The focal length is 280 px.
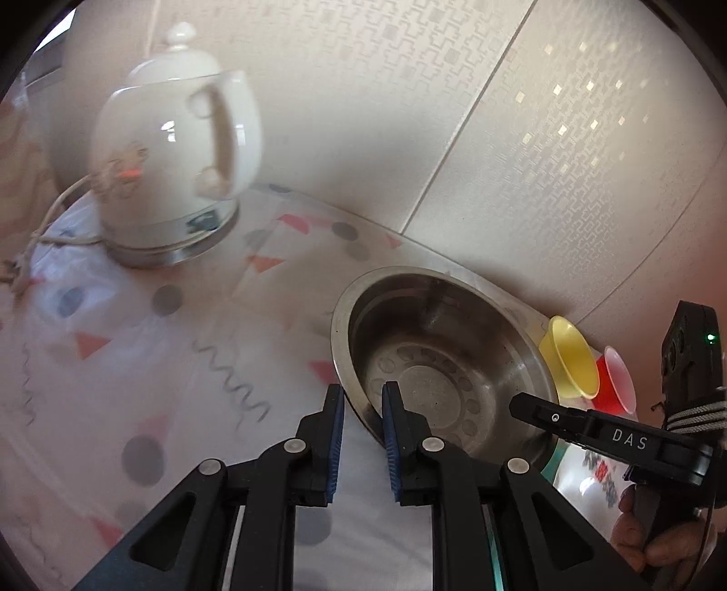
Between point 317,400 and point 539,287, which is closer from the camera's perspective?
point 317,400

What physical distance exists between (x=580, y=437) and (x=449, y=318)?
0.427ft

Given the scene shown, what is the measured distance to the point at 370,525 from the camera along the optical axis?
140 millimetres

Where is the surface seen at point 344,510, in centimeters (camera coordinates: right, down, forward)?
(-1.0, 11.8, 14.2)

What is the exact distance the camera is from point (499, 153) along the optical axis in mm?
238

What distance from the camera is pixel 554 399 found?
0.17 m

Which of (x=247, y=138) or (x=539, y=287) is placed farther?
(x=539, y=287)

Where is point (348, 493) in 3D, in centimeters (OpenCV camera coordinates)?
(-0.8, 10.9, 14.9)

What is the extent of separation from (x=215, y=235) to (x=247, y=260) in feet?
0.14

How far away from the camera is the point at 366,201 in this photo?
310mm

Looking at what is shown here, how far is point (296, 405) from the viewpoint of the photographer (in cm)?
17.1

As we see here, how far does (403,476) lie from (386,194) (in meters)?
0.30

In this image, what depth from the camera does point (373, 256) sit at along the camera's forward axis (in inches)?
11.34

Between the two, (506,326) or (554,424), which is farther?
(506,326)

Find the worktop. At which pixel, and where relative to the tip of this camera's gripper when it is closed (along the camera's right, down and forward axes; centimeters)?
[191,363], offset (-11.2, -0.4, 2.8)

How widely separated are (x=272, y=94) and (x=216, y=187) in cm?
15.0

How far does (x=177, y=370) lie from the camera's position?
0.15 metres

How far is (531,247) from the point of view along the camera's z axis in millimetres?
323
